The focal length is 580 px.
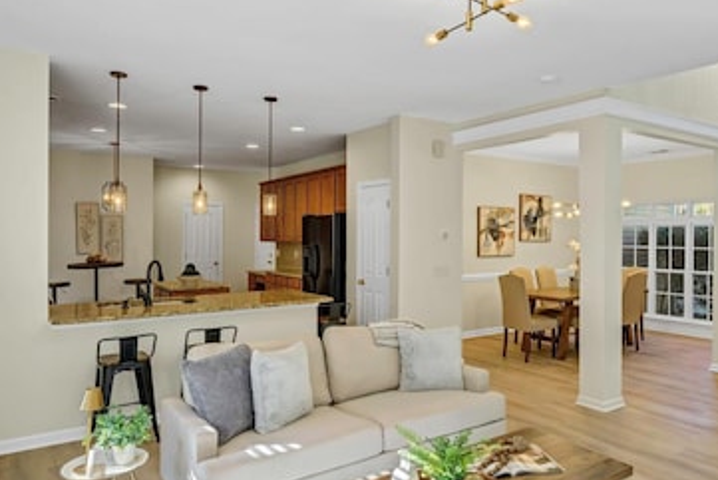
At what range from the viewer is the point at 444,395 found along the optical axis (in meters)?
3.45

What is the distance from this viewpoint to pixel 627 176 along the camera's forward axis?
8627 mm

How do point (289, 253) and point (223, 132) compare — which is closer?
point (223, 132)

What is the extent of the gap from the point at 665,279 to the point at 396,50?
253 inches

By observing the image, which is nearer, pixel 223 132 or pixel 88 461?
pixel 88 461

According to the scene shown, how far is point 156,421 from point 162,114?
306 centimetres

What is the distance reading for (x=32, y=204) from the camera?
4.09 m

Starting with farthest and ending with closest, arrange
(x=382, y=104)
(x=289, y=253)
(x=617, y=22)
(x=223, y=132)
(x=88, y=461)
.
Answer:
(x=289, y=253) → (x=223, y=132) → (x=382, y=104) → (x=617, y=22) → (x=88, y=461)

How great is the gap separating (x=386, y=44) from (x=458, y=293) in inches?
124

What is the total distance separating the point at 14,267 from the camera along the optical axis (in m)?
4.04

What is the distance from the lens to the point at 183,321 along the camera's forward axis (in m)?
4.68

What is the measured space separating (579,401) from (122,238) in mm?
6732

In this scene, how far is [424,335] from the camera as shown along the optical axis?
366 centimetres

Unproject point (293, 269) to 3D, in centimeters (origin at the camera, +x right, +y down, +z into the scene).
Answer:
(-100, 49, 947)

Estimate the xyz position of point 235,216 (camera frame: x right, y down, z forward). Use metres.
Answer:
(-2.04, -0.40, 10.25)

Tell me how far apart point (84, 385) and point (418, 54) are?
327cm

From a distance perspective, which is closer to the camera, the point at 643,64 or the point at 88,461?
the point at 88,461

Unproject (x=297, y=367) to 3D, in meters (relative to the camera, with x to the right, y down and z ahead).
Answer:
(-0.31, 0.68, 3.11)

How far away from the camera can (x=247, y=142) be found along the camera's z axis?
7.49 m

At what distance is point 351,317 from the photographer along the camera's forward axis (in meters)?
6.84

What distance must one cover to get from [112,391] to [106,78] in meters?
2.37

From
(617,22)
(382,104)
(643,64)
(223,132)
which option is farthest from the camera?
(223,132)

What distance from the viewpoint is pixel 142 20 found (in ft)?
11.5
